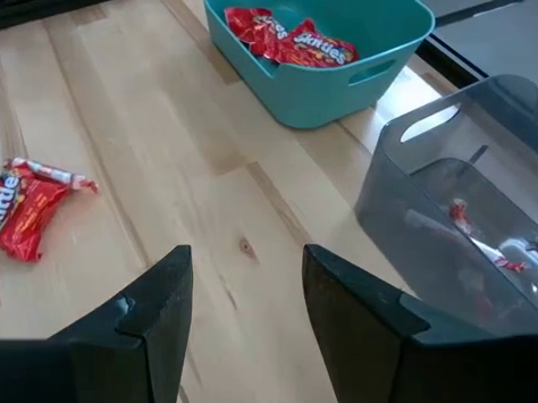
Quick check: if the gripper pushes 60 centimetres straight ahead, do the fingertips stop short of the red packet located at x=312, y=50?
1. No
2. Yes

1.

Which way must the grey bin located at x=485, y=159 move to reach the red packet, left or right?
1. left
2. right

1.

With the red packet as the fixed target, is the grey bin located at x=485, y=159 moved down or up in the image?
1. up
2. down

1.

